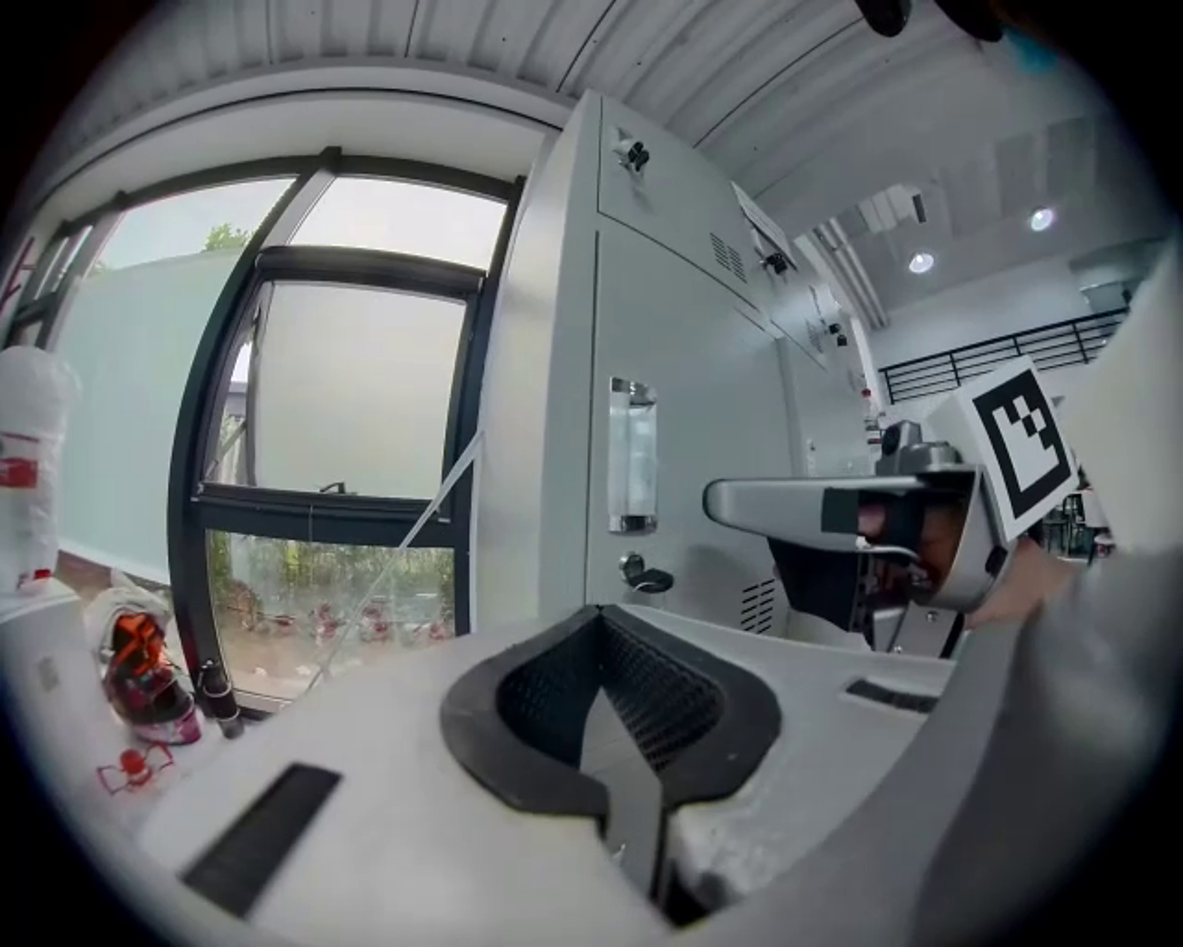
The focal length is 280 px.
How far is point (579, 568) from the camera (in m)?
0.164
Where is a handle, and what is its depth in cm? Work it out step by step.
Location: (633, 454)
Endpoints: (630, 532), (634, 382)
Apparent size = sqrt((634 - 630)**2 + (532 - 382)**2) = 150 px
Physical size ~ 10.7 cm
Distance from the camera = focal length * physical size / apparent size = 280 * 10.7 / 150 = 20.0 cm
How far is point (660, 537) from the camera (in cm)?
19.6
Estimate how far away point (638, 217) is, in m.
0.230
